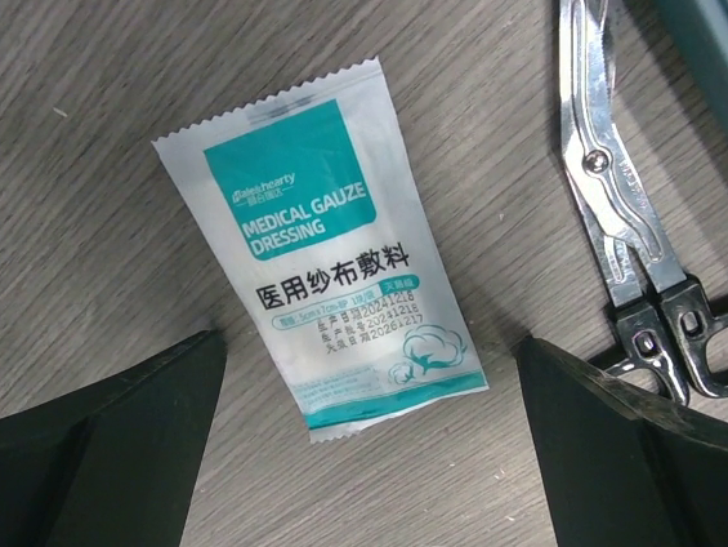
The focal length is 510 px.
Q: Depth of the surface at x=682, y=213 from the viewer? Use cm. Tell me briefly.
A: The range from the camera to the surface at x=682, y=213 is 13 centimeters.
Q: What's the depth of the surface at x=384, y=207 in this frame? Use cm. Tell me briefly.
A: From the lens, the surface at x=384, y=207 is about 13 centimeters away.
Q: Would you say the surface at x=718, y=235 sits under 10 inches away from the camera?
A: yes
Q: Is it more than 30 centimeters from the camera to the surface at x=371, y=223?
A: no
